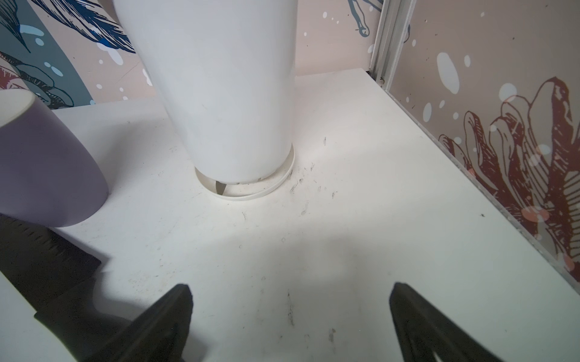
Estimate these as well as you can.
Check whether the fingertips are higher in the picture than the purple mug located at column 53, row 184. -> No
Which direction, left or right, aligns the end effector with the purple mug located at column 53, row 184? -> Left
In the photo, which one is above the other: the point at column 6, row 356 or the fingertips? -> The fingertips
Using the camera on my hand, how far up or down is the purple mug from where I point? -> 0.7 centimetres up
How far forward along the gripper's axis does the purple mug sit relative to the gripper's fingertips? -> ~9.2 centimetres
